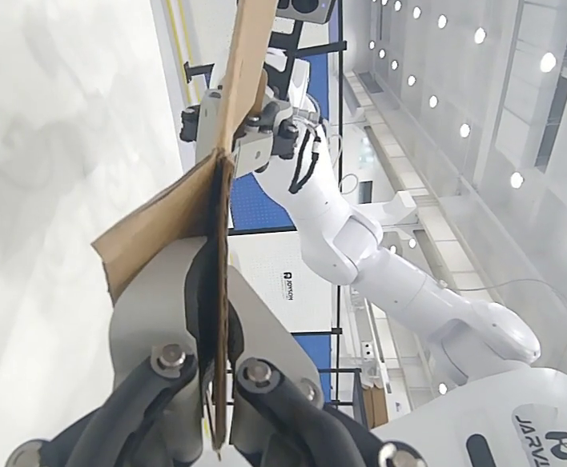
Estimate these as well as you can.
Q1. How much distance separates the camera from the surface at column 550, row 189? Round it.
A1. 4.5 m

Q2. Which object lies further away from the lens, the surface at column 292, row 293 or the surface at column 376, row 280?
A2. the surface at column 292, row 293

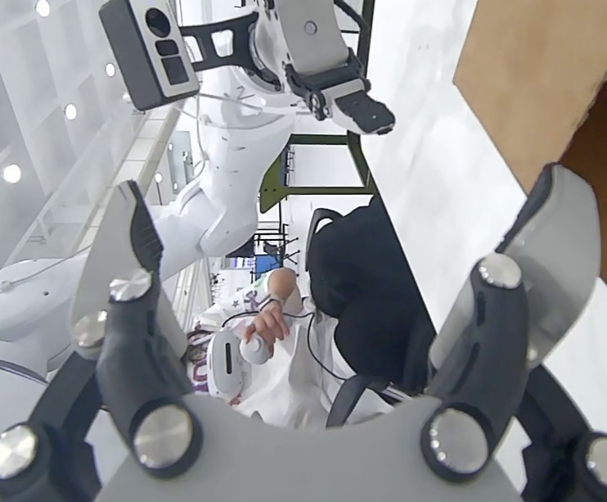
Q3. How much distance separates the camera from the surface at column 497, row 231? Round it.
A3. 0.3 m

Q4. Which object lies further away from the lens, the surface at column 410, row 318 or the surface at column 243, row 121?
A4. the surface at column 410, row 318

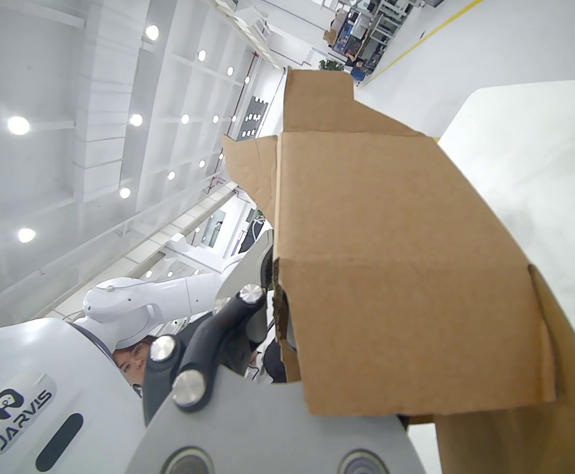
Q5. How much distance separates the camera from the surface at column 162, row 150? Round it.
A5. 4.8 m

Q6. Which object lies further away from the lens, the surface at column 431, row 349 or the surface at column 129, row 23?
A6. the surface at column 129, row 23

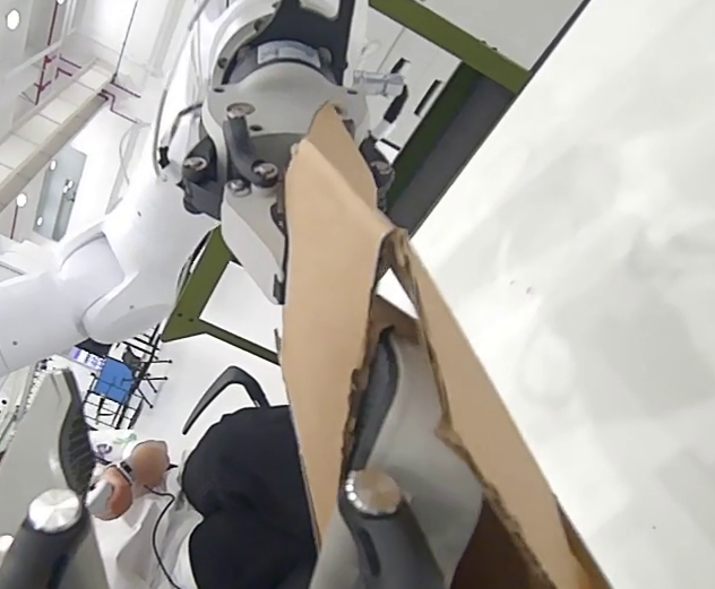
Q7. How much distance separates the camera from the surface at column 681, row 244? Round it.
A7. 0.3 m

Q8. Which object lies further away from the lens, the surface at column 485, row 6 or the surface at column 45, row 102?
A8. the surface at column 45, row 102

